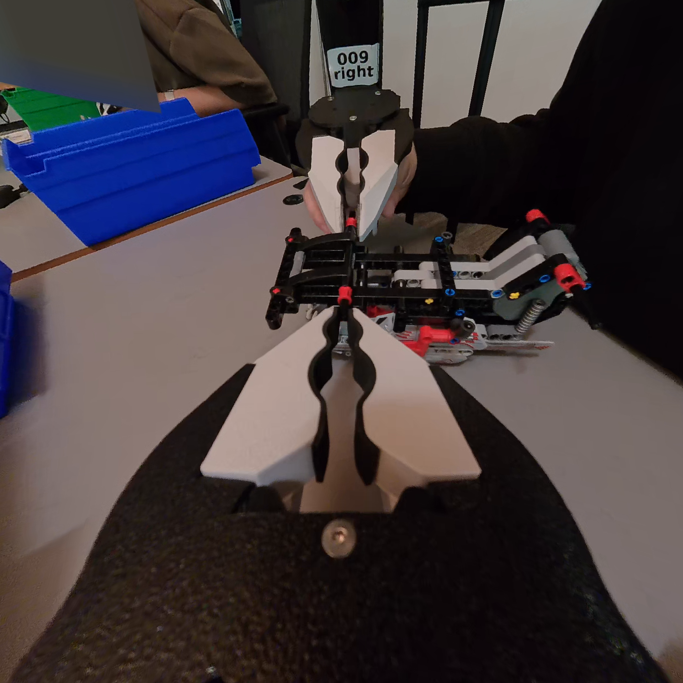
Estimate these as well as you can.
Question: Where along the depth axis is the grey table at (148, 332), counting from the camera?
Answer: 273 millimetres

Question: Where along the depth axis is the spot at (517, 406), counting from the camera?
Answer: 193 millimetres

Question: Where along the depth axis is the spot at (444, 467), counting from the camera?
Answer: 66 millimetres

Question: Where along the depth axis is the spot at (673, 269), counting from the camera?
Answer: 178 millimetres

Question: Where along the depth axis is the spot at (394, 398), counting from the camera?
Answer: 84 millimetres

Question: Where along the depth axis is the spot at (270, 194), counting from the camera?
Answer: 452 millimetres

